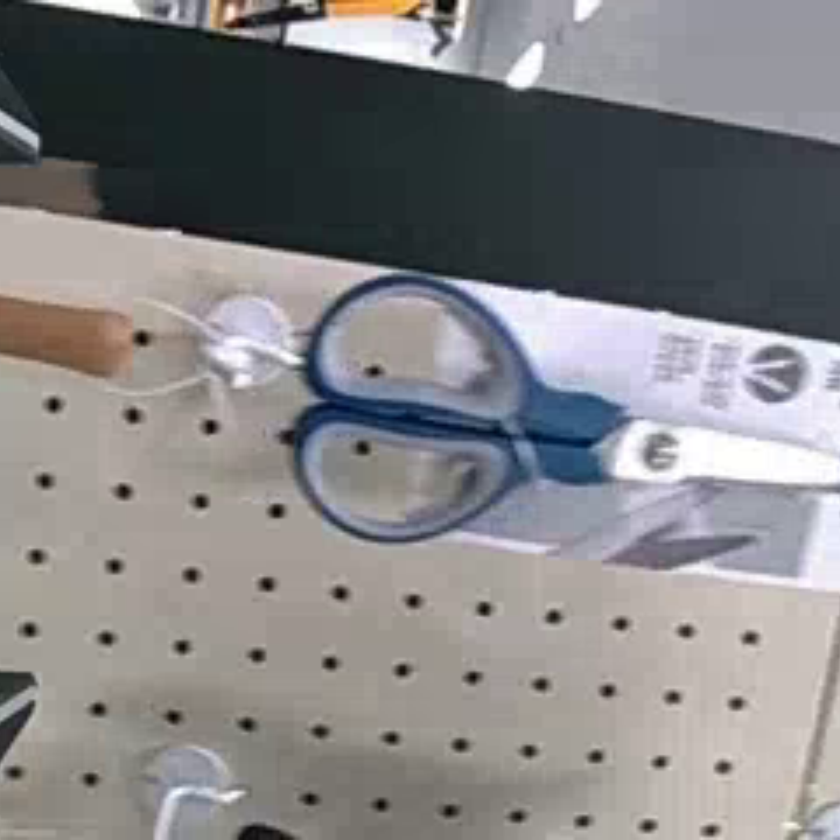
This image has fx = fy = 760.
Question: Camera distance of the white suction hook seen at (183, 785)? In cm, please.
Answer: 29 cm

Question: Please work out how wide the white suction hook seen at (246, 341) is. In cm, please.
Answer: 3 cm

